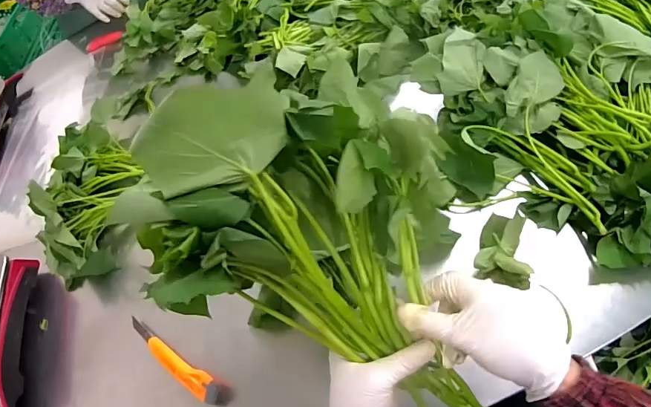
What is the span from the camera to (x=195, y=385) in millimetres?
539

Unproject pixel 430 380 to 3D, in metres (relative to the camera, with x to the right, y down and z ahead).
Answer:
(0.085, 0.152, 0.362)

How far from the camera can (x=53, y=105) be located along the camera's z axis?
108.2 centimetres

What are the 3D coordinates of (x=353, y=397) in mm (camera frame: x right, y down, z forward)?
(18, 154, 340)

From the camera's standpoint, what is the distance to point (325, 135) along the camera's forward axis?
33.1 centimetres

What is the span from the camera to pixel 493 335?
1.028ft

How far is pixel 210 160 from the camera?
31.6cm

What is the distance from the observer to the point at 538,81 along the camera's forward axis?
562mm

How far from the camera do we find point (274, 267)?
32.0 cm

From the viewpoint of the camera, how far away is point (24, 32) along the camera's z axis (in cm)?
145.3

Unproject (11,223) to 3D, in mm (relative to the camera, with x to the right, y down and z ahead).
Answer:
(-687, 52, 815)

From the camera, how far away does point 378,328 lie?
1.181ft
